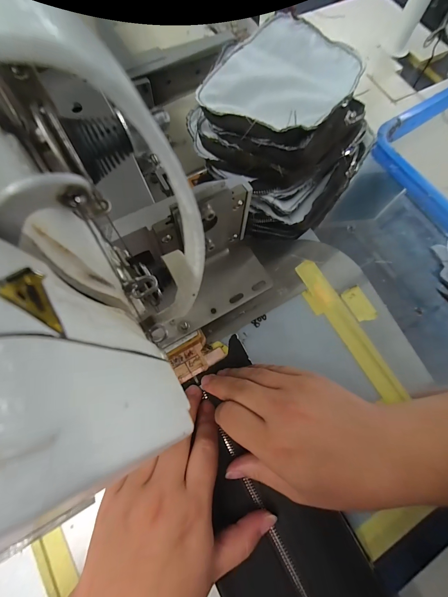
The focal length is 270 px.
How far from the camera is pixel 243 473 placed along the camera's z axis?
0.232 meters

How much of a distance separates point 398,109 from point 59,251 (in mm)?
551

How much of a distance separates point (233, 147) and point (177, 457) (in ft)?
0.888

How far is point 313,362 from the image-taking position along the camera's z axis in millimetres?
284

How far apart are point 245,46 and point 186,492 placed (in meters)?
0.391

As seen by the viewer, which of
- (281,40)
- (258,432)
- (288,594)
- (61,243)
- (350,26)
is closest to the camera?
(61,243)

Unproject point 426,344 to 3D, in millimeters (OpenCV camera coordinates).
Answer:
(214, 48, 286)

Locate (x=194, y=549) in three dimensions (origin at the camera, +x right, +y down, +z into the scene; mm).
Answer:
(-20, 172, 186)

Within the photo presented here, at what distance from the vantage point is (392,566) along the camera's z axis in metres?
0.237

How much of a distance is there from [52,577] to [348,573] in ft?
0.789

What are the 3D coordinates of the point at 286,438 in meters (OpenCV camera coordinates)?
(0.043, 0.096, 0.185)

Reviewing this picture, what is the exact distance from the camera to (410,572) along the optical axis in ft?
0.786

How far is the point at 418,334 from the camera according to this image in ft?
0.955

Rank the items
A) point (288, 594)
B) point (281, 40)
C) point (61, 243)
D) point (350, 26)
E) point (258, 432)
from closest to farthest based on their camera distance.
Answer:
point (61, 243) → point (258, 432) → point (288, 594) → point (281, 40) → point (350, 26)

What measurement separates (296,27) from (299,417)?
1.165 ft

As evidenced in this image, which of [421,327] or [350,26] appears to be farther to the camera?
[350,26]

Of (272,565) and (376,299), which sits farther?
(376,299)

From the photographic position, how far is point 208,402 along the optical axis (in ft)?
0.847

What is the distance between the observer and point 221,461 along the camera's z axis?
0.244 metres

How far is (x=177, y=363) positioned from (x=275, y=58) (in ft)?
1.002

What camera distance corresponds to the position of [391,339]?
0.289m

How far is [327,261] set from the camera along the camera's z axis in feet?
1.036

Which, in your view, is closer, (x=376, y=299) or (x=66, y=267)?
(x=66, y=267)
